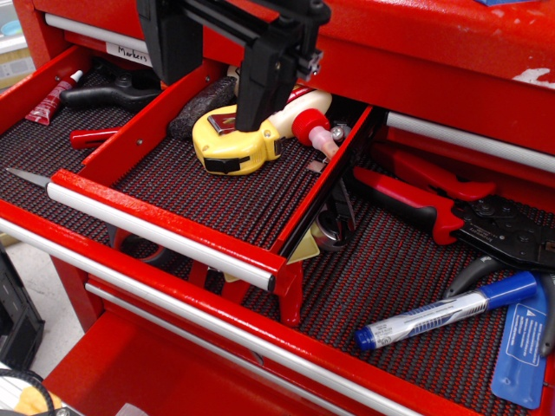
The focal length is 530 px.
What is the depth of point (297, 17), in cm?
19.0
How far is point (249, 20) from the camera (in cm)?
21.4
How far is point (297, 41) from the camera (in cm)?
20.8
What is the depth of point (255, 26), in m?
0.21
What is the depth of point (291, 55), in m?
0.20
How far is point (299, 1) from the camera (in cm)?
19.3
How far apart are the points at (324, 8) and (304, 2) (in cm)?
0.8
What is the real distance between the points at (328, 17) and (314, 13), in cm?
0.5
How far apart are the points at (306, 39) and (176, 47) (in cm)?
8.3
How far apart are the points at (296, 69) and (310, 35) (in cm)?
1.5
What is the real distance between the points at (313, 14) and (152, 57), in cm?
9.5
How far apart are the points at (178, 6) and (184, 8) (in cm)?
0.4
